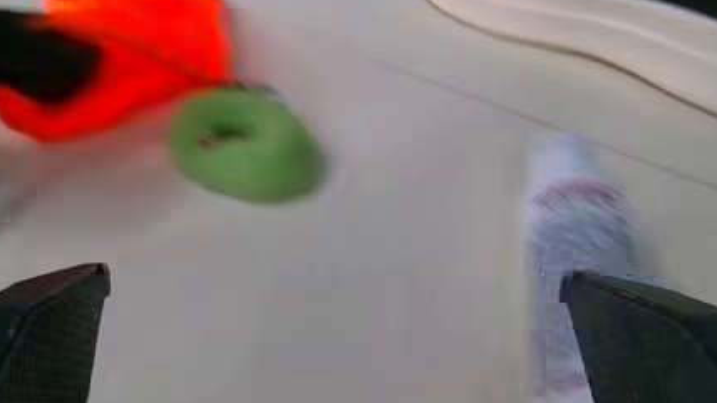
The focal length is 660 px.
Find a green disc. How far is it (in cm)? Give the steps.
Position in the image: (238, 141)
Edges: (170, 145), (317, 145)
Span in pixels = 317 - 170 = 147 px
True span ≈ 6.4 cm
Distance = focal length × true span / span in pixels = 660 × 6.4 / 147 = 28.7 cm
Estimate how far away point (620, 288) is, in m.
0.088
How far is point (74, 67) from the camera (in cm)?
29.3
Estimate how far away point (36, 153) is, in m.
0.306
